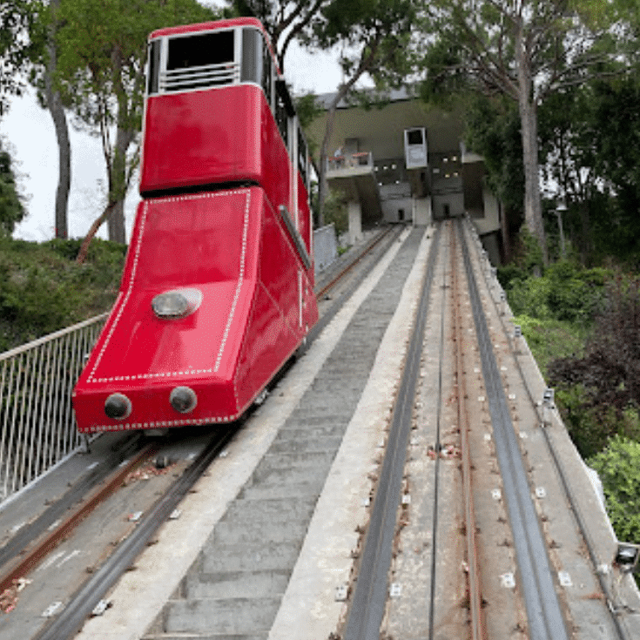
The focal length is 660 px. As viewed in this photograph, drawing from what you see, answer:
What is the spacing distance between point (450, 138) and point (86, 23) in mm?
30157

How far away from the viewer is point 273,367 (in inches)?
292

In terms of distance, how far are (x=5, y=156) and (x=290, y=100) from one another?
14.8 meters

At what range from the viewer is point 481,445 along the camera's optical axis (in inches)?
230

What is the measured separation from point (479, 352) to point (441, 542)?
516 centimetres

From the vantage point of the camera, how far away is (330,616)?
143 inches

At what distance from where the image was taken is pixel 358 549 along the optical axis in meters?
4.31

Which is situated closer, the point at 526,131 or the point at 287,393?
the point at 287,393

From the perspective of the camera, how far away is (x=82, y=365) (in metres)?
7.16

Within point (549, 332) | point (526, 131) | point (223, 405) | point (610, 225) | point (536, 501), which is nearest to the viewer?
point (536, 501)

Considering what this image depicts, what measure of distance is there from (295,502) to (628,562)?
2.48 metres

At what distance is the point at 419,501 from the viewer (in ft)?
16.0

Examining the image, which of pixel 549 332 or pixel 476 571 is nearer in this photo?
pixel 476 571

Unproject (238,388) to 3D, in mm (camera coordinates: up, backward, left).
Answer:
(-613, -5904, 726)

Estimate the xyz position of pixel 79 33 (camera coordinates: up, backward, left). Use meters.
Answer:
(4.65, -11.07, 3.90)

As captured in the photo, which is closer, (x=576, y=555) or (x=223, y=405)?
(x=576, y=555)

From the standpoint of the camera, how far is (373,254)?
2283cm

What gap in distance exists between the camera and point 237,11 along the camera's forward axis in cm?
2031

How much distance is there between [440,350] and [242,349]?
13.6ft

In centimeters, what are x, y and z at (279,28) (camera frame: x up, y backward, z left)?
(885, -2052, 123)

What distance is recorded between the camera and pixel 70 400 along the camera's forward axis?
6631 mm

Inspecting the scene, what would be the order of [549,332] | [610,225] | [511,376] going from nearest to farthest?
[511,376]
[549,332]
[610,225]

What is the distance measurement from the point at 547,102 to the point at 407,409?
22.2 m
